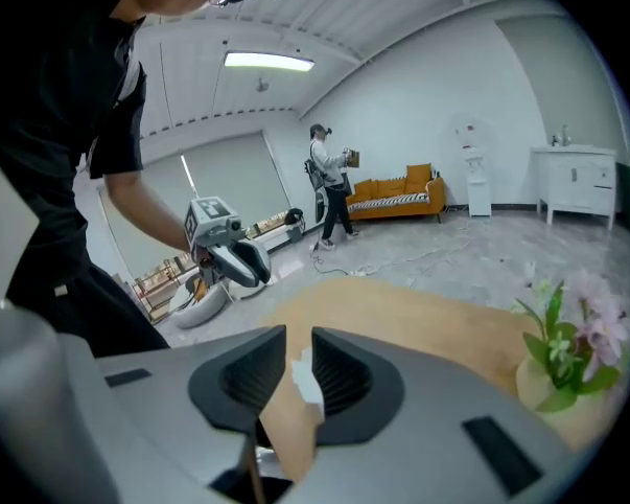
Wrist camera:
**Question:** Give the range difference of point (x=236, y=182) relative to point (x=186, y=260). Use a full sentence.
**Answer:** Relative to point (x=186, y=260), point (x=236, y=182) is further back by 0.39 m.

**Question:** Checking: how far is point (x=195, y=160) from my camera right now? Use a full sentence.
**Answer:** As far as I can tell, point (x=195, y=160) is 2.18 m from the camera.

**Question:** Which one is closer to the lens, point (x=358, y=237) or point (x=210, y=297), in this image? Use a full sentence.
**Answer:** In the depth comparison of point (x=358, y=237) and point (x=210, y=297), the closer one is point (x=210, y=297).

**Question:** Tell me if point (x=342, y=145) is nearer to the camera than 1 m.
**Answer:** No

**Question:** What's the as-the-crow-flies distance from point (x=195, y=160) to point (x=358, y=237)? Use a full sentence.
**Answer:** Between point (x=195, y=160) and point (x=358, y=237), the distance is 3.21 m.

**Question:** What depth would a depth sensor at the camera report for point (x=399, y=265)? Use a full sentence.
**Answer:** In this image, the depth of point (x=399, y=265) is roughly 1.36 m.

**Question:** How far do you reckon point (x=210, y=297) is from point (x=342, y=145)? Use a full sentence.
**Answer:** Going straight from point (x=210, y=297) to point (x=342, y=145) covers 3.47 m.

